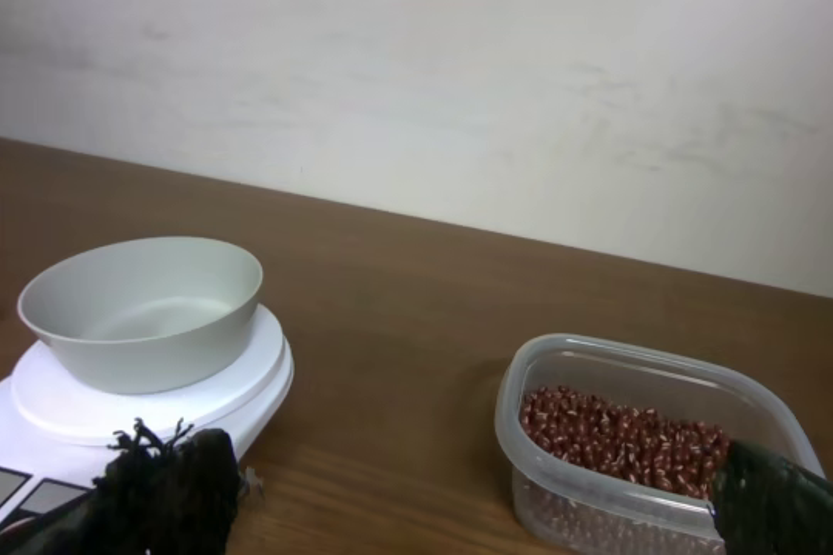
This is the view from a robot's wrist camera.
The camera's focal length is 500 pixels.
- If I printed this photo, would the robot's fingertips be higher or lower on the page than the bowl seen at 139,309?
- Lower
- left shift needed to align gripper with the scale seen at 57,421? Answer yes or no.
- Yes
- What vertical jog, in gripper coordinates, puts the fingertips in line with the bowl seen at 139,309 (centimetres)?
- Down: 8.7 centimetres
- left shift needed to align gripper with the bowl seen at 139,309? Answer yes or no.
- Yes
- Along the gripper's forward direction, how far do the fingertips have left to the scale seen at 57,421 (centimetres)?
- 13.2 centimetres
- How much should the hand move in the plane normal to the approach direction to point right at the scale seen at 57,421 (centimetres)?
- Left: 22.4 centimetres, then down: 10.6 centimetres
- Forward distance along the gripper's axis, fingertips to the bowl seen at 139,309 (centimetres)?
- 22.0 centimetres
